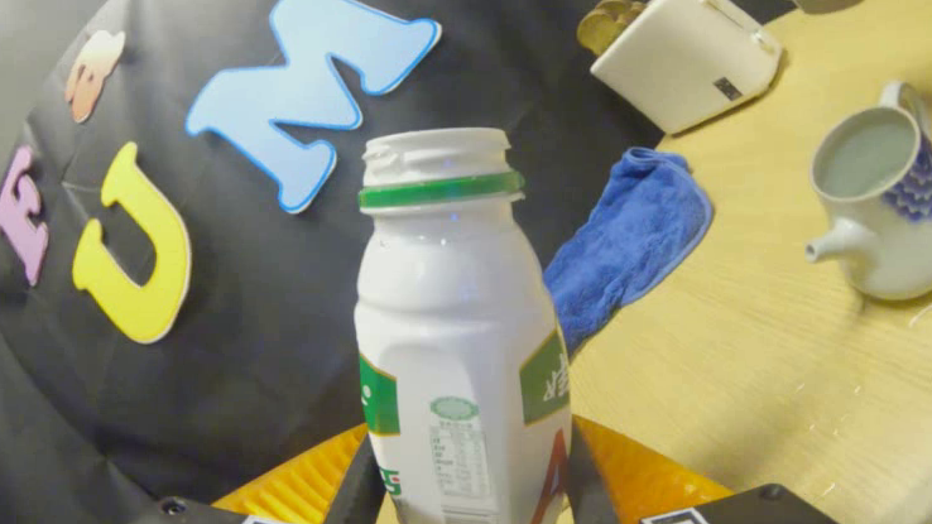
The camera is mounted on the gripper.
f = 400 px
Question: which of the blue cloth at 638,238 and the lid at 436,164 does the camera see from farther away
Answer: The blue cloth

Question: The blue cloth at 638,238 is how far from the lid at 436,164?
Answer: 34.7 centimeters

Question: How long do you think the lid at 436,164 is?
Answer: 3.2 centimeters

